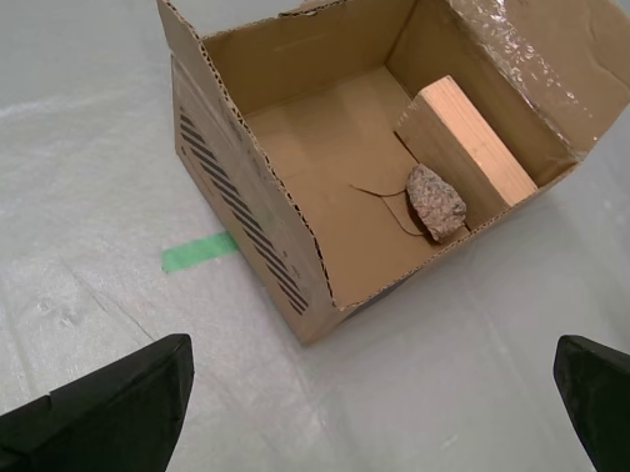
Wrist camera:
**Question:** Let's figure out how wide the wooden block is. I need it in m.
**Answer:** 0.059

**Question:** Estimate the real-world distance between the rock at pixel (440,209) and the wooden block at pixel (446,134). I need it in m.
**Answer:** 0.063

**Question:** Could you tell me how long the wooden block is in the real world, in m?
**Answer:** 0.124

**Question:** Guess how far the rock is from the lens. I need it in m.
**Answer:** 0.429

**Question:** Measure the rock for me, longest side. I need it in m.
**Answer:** 0.068

